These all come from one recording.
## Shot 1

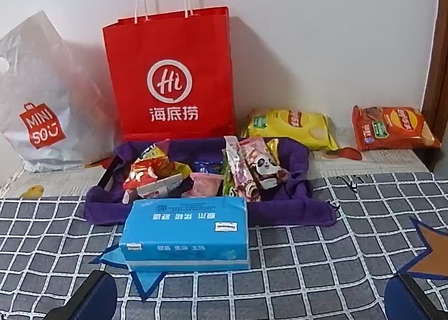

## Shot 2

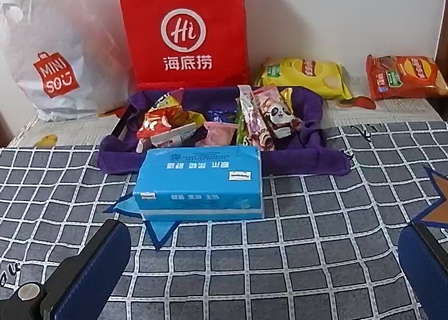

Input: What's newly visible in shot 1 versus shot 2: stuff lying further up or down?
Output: up
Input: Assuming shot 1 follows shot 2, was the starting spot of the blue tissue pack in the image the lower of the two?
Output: no
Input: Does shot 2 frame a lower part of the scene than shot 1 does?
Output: yes
